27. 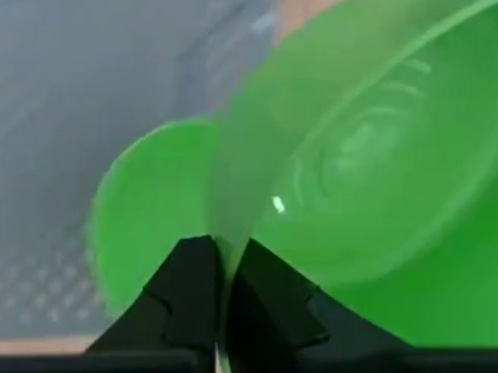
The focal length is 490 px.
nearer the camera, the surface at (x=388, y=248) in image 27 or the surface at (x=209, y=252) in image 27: the surface at (x=209, y=252) in image 27
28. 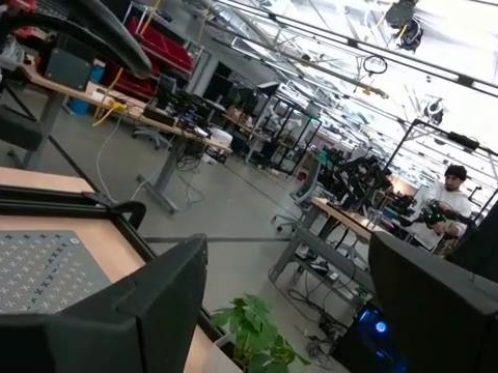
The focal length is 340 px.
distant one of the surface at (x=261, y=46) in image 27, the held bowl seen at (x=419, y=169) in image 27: the surface at (x=261, y=46) in image 27
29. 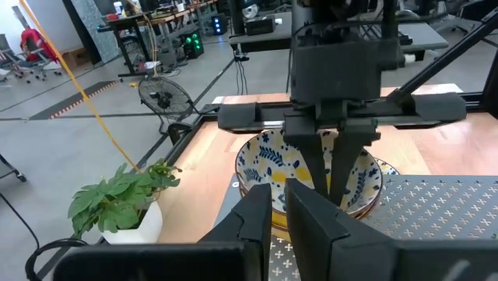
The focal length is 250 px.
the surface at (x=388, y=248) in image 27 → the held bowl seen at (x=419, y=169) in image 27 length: 2.6 centimetres
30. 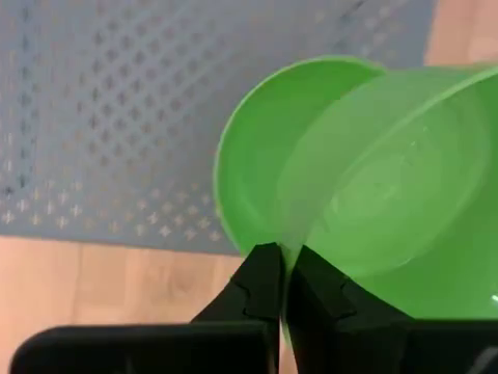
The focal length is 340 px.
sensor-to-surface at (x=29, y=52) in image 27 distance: 26.5 centimetres
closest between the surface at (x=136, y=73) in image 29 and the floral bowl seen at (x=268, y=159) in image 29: the floral bowl seen at (x=268, y=159) in image 29
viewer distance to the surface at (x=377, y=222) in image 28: 312.1 centimetres
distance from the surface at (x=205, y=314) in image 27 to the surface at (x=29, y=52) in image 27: 25.0 centimetres
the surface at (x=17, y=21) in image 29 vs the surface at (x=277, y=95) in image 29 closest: the surface at (x=277, y=95) in image 29
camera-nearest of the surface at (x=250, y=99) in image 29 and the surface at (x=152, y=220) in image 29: the surface at (x=152, y=220) in image 29
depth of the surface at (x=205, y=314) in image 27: 6.9 centimetres
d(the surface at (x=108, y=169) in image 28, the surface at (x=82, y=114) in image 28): 163.4 centimetres
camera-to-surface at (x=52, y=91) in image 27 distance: 27.3 centimetres
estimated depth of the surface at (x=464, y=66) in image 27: 14.1 centimetres
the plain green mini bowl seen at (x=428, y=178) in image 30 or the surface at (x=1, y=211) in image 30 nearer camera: the plain green mini bowl seen at (x=428, y=178) in image 30
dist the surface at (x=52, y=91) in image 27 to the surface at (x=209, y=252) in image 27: 22.1 centimetres
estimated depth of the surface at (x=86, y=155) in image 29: 243.1 centimetres
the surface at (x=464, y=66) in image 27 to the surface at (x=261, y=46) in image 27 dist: 21.4 centimetres
